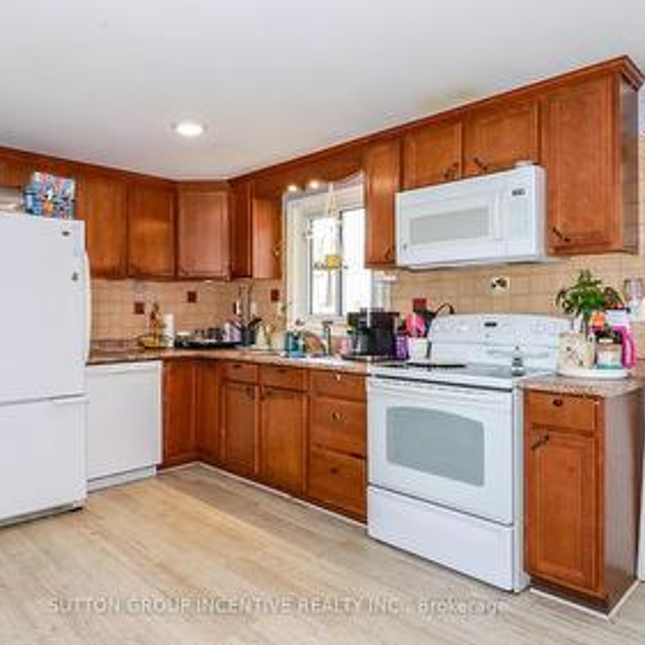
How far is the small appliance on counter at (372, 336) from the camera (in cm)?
341.2
